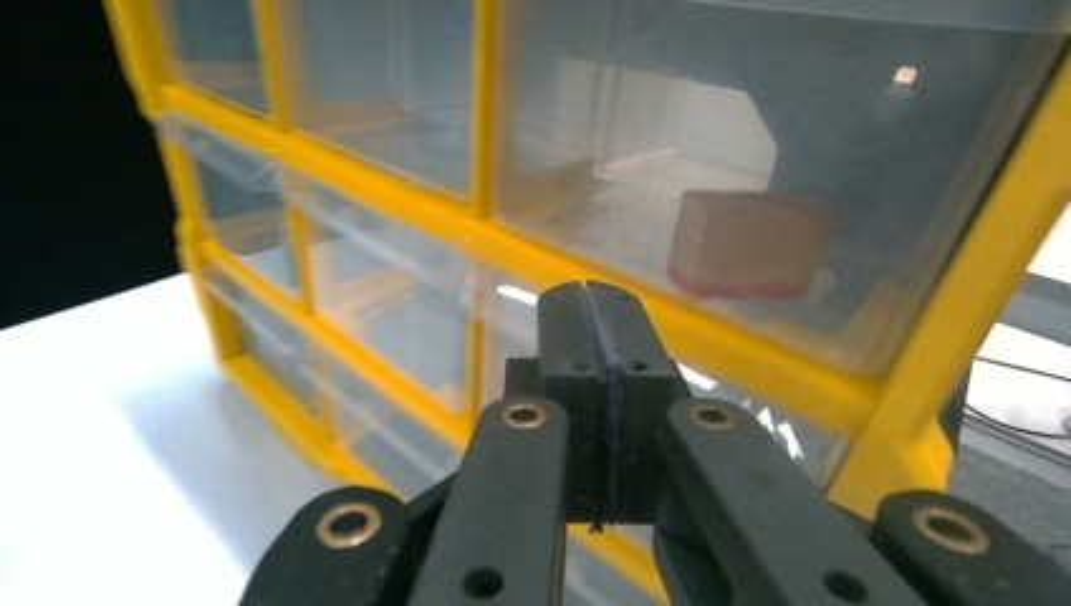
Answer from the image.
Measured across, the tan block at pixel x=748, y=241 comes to 2.4 cm.
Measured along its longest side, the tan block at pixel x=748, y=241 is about 3.4 cm.
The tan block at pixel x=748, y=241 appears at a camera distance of 12.1 cm.
